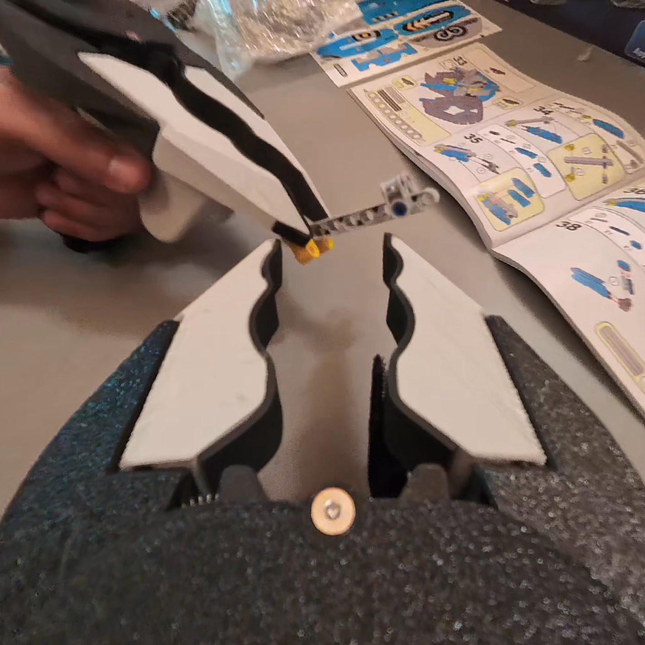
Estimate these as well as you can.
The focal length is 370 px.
What distance is the point at column 534, row 147 from the camera at?
A: 44.3 cm
B: 14.9 cm
C: 21.4 cm
D: 30.8 cm
C

Where along the depth axis is the point at column 145, row 179, counting from the camera?
A: 14.4 cm
B: 9.1 cm
A

Camera-to-point at column 191, row 491 range?
A: 30.9 cm
B: 14.5 cm
C: 6.8 cm
C

